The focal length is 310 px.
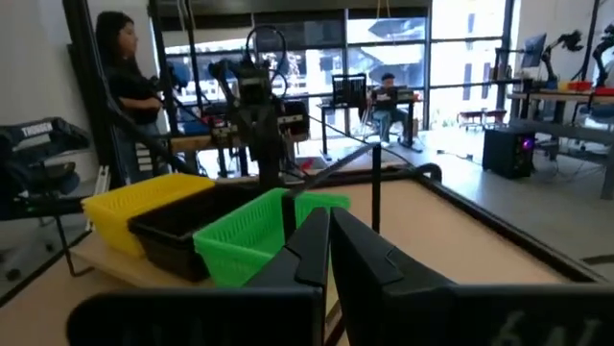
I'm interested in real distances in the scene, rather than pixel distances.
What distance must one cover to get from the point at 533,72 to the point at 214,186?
13.263 ft

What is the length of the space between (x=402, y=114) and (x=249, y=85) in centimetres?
436.0

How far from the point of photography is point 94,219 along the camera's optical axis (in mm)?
433

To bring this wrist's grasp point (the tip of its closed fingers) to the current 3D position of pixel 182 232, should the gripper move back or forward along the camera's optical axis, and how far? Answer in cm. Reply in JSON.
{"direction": "forward", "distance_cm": 31.5}

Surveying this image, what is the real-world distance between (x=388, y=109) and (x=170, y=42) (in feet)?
10.12

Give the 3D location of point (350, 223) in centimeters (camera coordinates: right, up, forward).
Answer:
(1.3, -1.5, 9.1)

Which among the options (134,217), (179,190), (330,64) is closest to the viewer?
(134,217)

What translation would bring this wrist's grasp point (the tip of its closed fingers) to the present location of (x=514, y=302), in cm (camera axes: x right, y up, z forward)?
(1.3, 0.4, -7.4)

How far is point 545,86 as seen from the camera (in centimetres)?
318.9

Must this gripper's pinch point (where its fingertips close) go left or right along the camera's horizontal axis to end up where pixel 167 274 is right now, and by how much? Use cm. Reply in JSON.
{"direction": "left", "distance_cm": 17.6}

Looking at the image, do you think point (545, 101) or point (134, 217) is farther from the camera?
point (545, 101)

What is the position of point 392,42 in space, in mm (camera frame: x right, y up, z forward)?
(1267, 1865, 4509)

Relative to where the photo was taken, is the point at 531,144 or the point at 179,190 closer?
the point at 179,190

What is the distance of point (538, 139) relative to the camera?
3.40m

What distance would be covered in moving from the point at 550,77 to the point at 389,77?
1.98m

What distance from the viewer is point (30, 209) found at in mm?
728

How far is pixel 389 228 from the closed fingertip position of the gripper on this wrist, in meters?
0.47

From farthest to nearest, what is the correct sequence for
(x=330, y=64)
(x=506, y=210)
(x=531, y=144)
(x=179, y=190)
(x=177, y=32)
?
(x=330, y=64) → (x=177, y=32) → (x=531, y=144) → (x=506, y=210) → (x=179, y=190)

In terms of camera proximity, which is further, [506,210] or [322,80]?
[322,80]

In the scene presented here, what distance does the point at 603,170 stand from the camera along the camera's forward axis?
10.428ft

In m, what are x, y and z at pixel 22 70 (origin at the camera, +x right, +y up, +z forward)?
(-2.358, 0.835, 2.567)

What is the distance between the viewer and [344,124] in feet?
14.86

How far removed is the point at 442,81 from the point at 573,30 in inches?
62.00

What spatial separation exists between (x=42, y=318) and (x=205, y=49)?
453.1cm

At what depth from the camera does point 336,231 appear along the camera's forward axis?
3.57 inches

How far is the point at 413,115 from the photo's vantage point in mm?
4564

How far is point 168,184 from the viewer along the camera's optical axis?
0.52 meters
